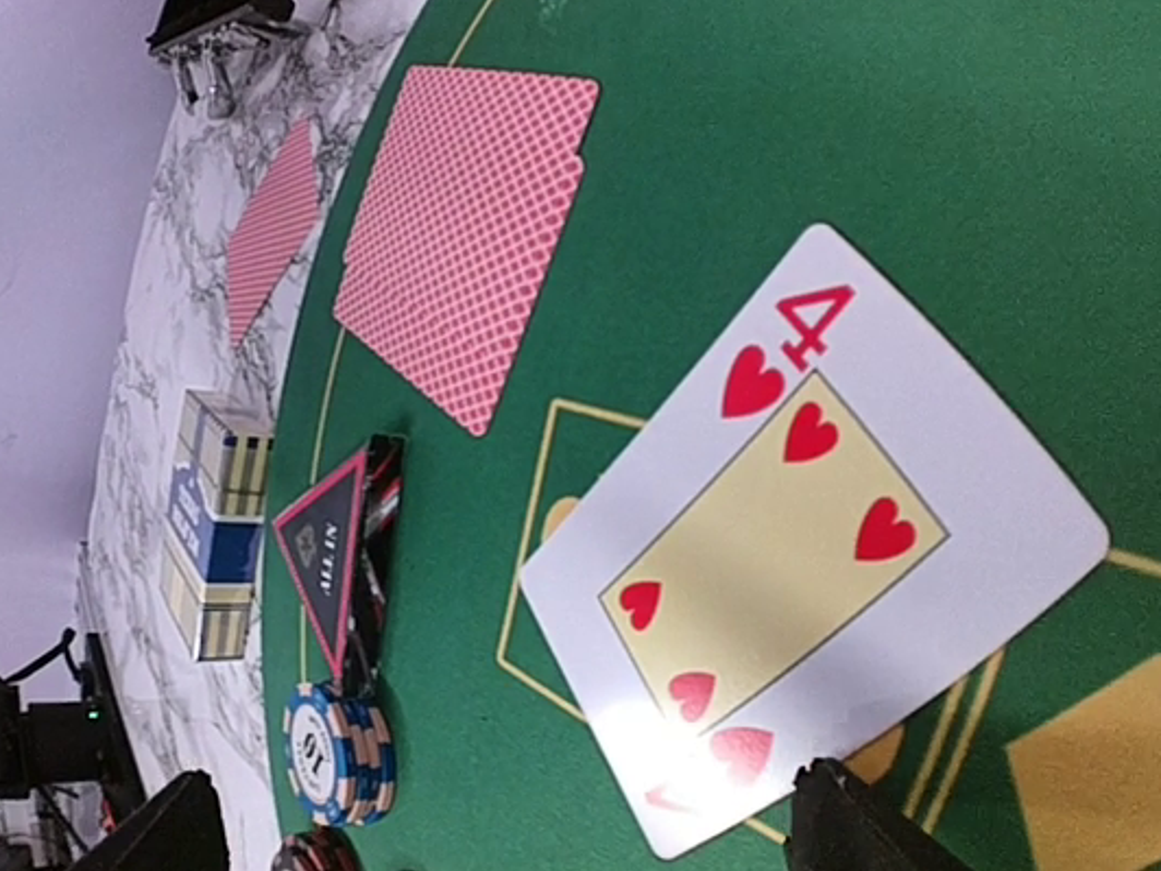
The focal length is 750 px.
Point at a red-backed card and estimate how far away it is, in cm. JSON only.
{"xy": [474, 175], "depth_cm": 17.3}
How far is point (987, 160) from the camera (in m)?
0.082
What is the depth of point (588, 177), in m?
0.143
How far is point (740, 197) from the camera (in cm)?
11.5
